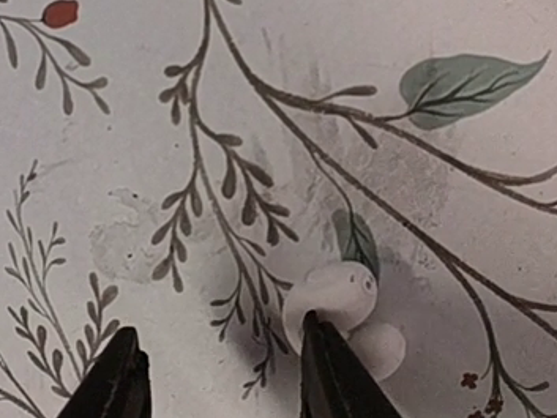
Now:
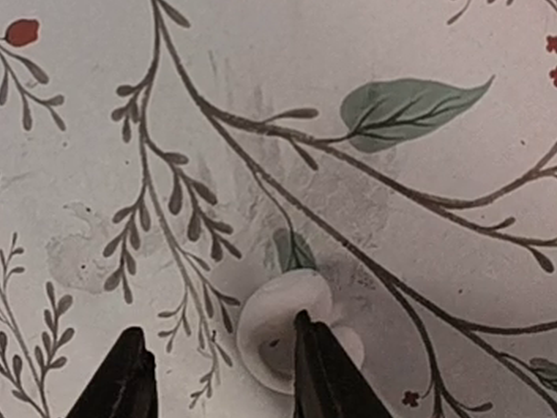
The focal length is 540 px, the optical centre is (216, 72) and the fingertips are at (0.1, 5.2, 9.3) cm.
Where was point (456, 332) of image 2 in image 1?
[515, 311]
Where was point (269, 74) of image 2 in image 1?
[325, 52]
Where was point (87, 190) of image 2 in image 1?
[134, 175]
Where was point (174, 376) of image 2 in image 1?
[226, 366]
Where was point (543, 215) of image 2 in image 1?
out of view
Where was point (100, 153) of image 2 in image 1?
[147, 137]
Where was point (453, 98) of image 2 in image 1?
[511, 73]
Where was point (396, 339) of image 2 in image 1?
[456, 320]
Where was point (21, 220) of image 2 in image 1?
[61, 208]
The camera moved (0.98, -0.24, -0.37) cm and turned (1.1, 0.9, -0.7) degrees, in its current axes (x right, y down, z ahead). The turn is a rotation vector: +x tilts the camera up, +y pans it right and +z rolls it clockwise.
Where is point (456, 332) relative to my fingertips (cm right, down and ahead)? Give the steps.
In image 1: (515, 311)
Lens distortion: too large to triangulate
Depth ≈ 9.7 cm
Right of the camera ≈ 5.0 cm
Down from the camera ≈ 5.5 cm
From the fingertips = (right, down, depth) − fingertips = (5.0, 5.5, 9.7) − (0.1, 5.2, 9.3) = (4.9, 0.3, 0.4) cm
Between the fingers? maybe
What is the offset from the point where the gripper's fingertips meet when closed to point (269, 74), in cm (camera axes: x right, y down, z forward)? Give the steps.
In image 1: (325, 52)
Lens distortion: small
Corrected for the turn = (325, 52) rotated by (-1.1, -0.9, 0.7) degrees = (316, 64)
Disparity in x = 316 − 269 = 47 px
Pixels from centre = 316 − 216 = 100 px
Depth = (focal length × move right − pixels from centre × move ahead) / disparity = (540 × 0.98 − 100 × (-0.37)) / 47 = (529.2 − (-37)) / 47 = 566.2 / 47 = 12.0 cm
Right of the camera = (x − centre x) × depth / focal length = (269 − 216) × 12.0 / 540 = 1.2 cm
Down from the camera = (y − centre y) × depth / focal length = (74 − 72) × 12.0 / 540 = 0.0 cm
From the fingertips = (right, down, depth) − fingertips = (1.2, 0.0, 12.0) − (0.1, 5.2, 9.3) = (1.1, -5.2, 2.7) cm
Between the fingers? no
